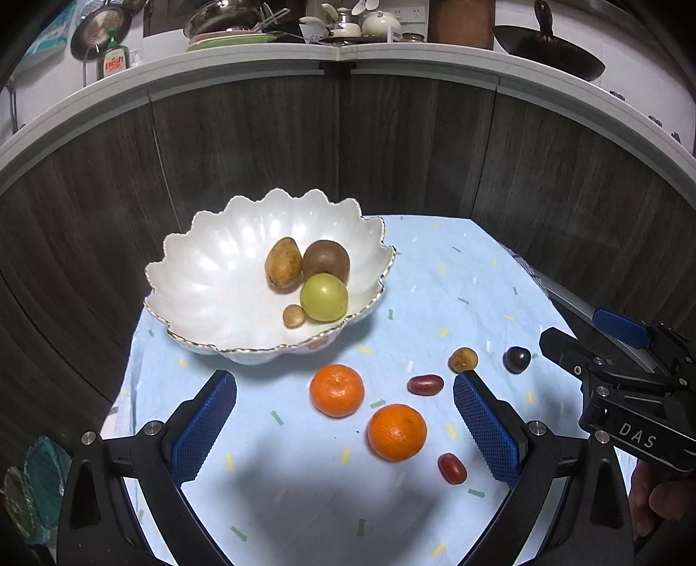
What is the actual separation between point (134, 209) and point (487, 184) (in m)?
0.657

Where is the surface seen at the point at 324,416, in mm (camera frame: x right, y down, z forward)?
(-18, 104, 216)

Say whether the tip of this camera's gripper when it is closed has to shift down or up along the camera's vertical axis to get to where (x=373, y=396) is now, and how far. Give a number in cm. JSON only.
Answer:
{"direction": "down", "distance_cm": 5.6}

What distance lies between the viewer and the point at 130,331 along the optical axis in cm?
44.6

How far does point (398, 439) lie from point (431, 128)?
53.3 centimetres

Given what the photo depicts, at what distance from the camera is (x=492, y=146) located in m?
0.376

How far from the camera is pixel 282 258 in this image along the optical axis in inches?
11.54

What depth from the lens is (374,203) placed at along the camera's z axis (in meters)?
0.663

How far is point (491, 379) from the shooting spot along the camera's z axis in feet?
0.773

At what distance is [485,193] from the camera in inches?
17.29

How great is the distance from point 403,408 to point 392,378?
54 mm

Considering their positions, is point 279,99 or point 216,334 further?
point 279,99

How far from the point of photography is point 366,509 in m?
0.156

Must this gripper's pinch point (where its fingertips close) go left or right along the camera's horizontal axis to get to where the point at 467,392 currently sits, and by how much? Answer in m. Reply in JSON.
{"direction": "right", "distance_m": 0.050}

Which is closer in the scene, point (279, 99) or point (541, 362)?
point (541, 362)

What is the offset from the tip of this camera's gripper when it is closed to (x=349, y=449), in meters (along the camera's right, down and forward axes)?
(0.004, 0.091, 0.064)

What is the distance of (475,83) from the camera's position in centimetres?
31.9

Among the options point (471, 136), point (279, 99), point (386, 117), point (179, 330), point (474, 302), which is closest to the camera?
point (179, 330)

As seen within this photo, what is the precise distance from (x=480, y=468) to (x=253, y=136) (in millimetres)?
633

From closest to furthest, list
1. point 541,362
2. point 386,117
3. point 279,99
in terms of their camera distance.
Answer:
point 541,362
point 279,99
point 386,117

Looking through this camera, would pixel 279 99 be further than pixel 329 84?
No

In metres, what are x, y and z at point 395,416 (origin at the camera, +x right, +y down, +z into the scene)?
(0.038, 0.089, 0.183)

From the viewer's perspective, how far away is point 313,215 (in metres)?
0.375

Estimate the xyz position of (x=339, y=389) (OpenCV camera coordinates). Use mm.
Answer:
(-4, 73, 203)

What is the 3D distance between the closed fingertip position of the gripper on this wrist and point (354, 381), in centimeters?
8.7

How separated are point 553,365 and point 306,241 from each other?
1.211 ft

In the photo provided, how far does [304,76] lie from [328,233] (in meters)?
0.411
